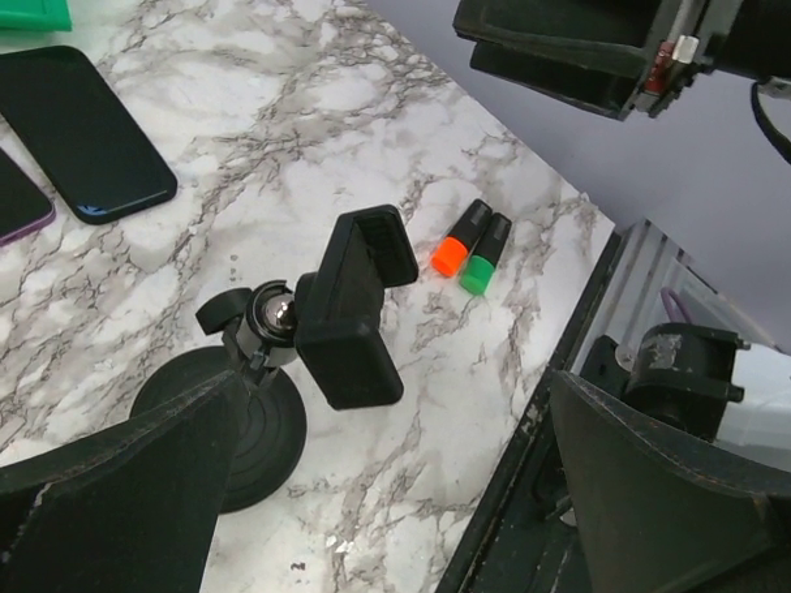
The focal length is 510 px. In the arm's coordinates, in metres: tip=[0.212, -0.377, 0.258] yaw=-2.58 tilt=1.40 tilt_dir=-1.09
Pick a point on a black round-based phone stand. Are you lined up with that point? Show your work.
Black round-based phone stand: pixel (274, 420)
Spot straight below the gripper: (378, 401)
Offset right in the image ≈ 0.000 m
Offset up in the image ≈ 0.054 m (as if seen from straight overhead; perspective puts the point's pixel below the landing spot)
Image right, in the arm's axes = (cos(yaw), sin(yaw)) = (cos(-2.58), sin(-2.58)) = (-0.846, -0.533)
Image up, in the arm's axes = (-sin(yaw), cos(yaw)) = (0.533, -0.846)
Move = offset right * image right + offset up * image up = 0.000 * (-0.846, -0.533) + 0.054 * (0.533, -0.846) = (0.029, -0.046) m
Target = tip + move = (0.212, -0.377) + (0.029, -0.046) = (0.241, -0.423) m
Length of the move = sqrt(0.029^2 + (-0.046)^2) = 0.054 m
Lined up (within 0.02 m)? 0.054 >= 0.02, so no
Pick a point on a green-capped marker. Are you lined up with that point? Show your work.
Green-capped marker: pixel (488, 253)
Spot straight below the gripper: (378, 401)
Offset right in the image ≈ 0.178 m
Offset up in the image ≈ 0.246 m
Image right, in the arm's axes = (cos(yaw), sin(yaw)) = (cos(-2.58), sin(-2.58)) = (-0.846, -0.533)
Image up, in the arm's axes = (-sin(yaw), cos(yaw)) = (0.533, -0.846)
Move = offset right * image right + offset up * image up = 0.178 * (-0.846, -0.533) + 0.246 * (0.533, -0.846) = (-0.019, -0.303) m
Target = tip + move = (0.212, -0.377) + (-0.019, -0.303) = (0.193, -0.680) m
Length of the move = sqrt((-0.019)^2 + (-0.303)^2) = 0.304 m
Lined up (within 0.02 m)? 0.304 >= 0.02, so no
